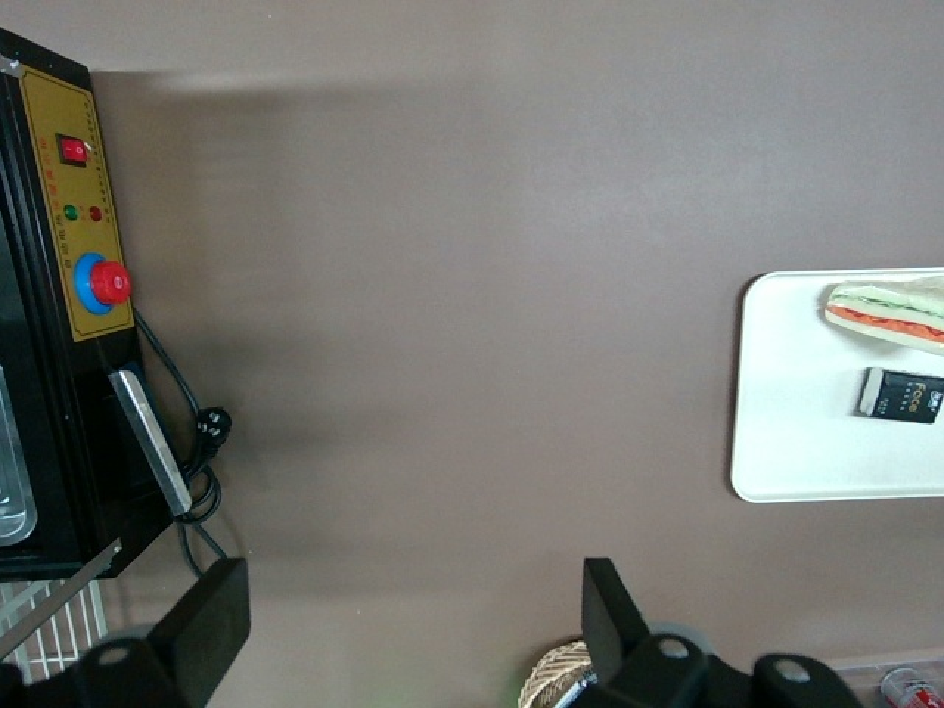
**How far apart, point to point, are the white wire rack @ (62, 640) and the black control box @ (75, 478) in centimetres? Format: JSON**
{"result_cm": 31.0}

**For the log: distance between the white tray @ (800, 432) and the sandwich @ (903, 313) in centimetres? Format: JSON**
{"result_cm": 16.1}

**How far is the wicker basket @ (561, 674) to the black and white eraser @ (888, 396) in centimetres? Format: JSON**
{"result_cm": 45.5}

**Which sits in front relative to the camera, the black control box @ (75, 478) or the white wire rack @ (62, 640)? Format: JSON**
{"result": "black control box"}

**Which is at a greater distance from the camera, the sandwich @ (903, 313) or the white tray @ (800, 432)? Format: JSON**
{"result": "white tray"}

